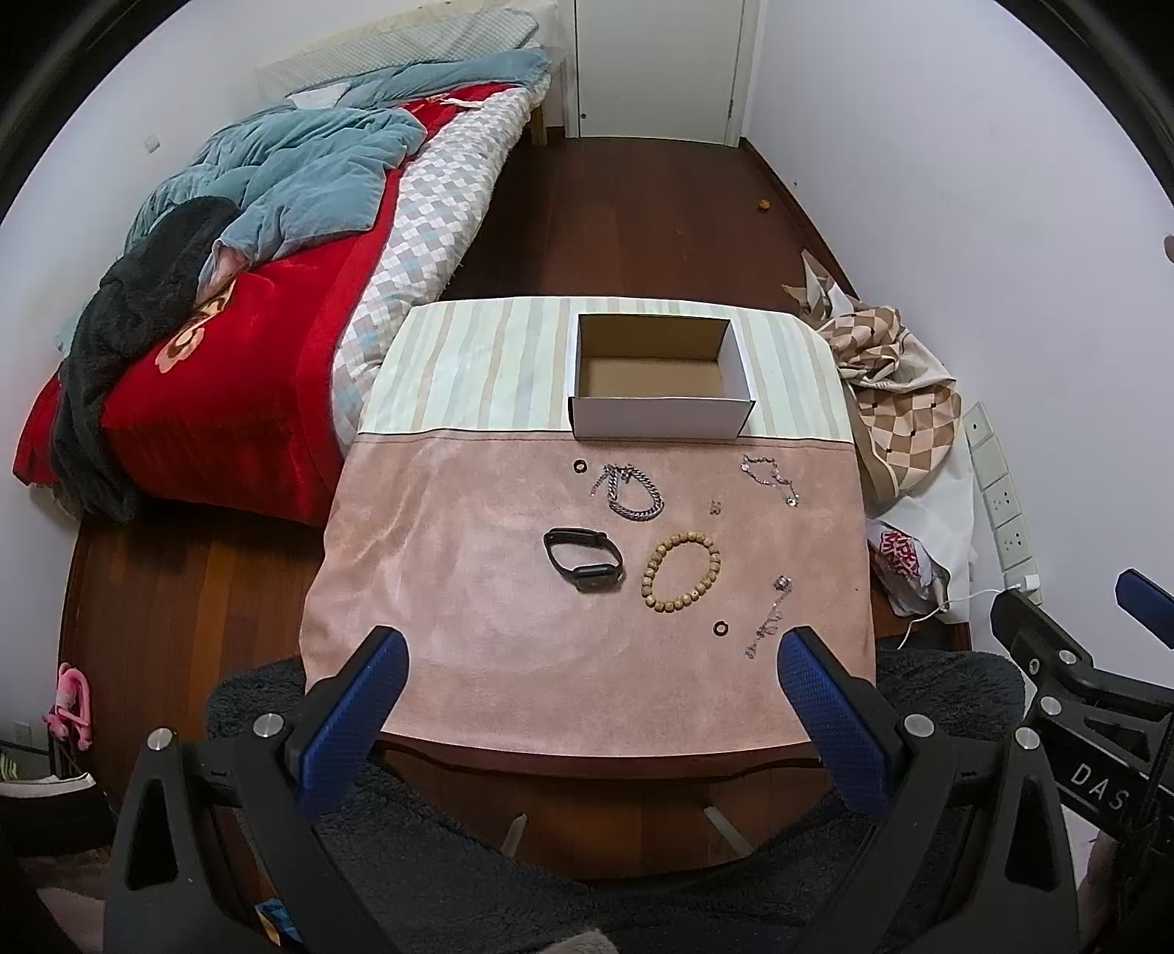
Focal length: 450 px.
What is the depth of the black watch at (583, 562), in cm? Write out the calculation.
Physical span ~ 5.8 cm
Opposite edges: (583, 528), (583, 591)
Span in the image = 591 - 528 = 63 px
Depth = focal length * physical span / span in the image = 450 * 5.8 / 63 = 41.4 cm
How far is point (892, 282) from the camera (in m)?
0.94
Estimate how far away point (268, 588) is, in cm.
82.3
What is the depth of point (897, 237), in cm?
86.0
